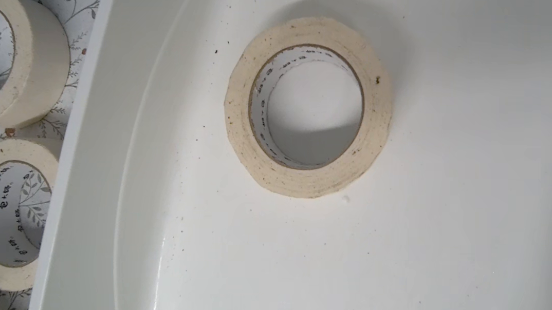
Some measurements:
Input: From this photo, how wide is the art tape roll at (x=304, y=40)?
Output: 11.7 cm
